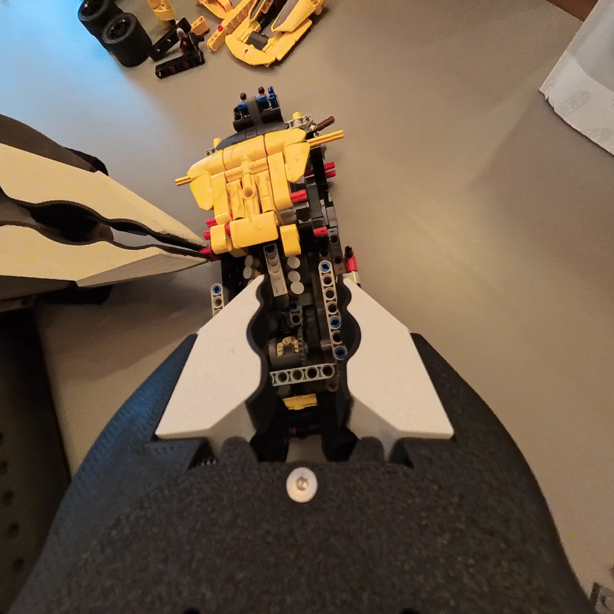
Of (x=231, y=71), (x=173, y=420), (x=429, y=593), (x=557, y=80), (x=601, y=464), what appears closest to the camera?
(x=429, y=593)

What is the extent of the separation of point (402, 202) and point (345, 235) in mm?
48

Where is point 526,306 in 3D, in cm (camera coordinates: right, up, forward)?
(13.4, 0.0, 15.8)

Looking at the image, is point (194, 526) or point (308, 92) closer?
point (194, 526)

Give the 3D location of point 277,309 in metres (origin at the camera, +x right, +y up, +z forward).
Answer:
(-0.017, -0.002, 0.144)

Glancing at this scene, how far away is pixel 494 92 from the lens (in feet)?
0.628

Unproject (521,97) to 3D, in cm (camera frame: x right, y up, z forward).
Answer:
(15.5, 15.2, 18.6)

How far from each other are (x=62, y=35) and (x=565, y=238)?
0.596 metres

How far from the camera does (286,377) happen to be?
14.2 centimetres

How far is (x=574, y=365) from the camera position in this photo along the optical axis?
0.146 m

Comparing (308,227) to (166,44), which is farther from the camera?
(166,44)

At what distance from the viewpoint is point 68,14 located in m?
0.343

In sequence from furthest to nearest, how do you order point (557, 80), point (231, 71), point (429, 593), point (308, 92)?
point (231, 71) → point (308, 92) → point (557, 80) → point (429, 593)

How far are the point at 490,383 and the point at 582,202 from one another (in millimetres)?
130

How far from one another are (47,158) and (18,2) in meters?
0.540

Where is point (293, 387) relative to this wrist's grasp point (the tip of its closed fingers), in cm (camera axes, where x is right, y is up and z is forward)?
(-0.7, -6.3, -0.1)

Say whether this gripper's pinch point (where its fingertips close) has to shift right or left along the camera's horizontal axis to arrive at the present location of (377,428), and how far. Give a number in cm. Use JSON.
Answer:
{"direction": "right", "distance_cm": 1.9}

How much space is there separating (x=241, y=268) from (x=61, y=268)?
0.088 m

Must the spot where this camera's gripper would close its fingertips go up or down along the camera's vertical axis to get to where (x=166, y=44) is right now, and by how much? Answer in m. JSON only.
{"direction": "up", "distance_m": 0.262}

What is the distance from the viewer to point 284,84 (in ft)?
0.778

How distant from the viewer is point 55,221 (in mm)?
145

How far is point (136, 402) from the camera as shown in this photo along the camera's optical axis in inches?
2.73

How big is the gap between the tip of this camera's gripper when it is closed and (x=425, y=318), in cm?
8.3

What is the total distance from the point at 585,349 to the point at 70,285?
11.11 inches

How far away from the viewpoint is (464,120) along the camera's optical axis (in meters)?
0.192

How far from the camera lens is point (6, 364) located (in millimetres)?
211

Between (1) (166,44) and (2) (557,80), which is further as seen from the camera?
(1) (166,44)
